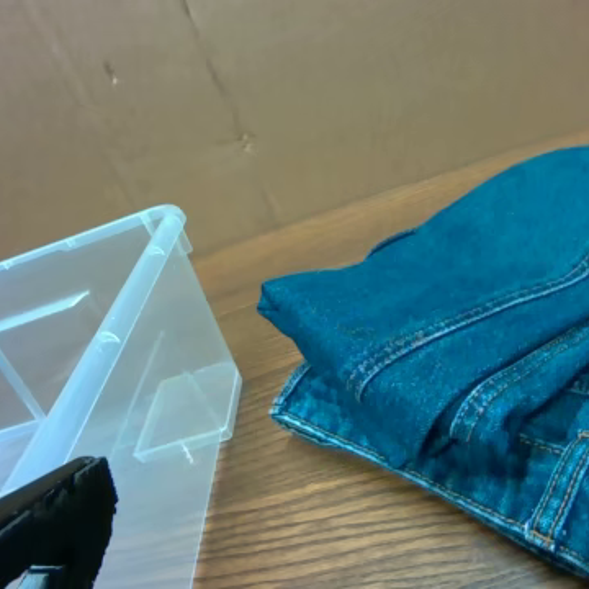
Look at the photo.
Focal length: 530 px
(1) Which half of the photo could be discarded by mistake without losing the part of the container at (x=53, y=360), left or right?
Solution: right
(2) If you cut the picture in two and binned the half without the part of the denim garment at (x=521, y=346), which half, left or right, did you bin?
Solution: left
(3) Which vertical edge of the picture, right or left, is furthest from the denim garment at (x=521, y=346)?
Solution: left
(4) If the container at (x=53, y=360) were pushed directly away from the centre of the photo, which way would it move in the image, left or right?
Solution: left
